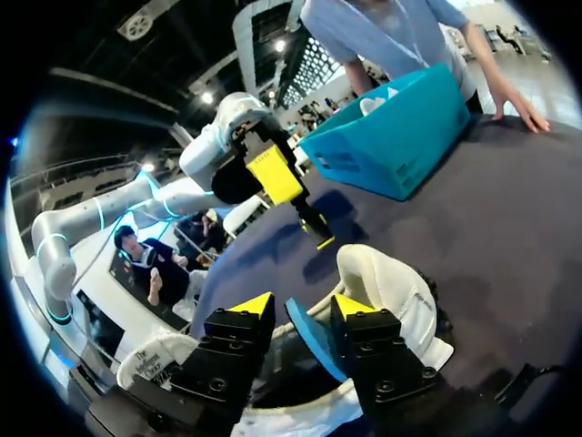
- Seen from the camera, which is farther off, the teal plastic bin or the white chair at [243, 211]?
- the white chair
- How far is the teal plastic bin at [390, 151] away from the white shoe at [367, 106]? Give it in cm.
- approximately 33.0cm
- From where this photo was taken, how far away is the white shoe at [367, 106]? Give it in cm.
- approximately 45.2cm
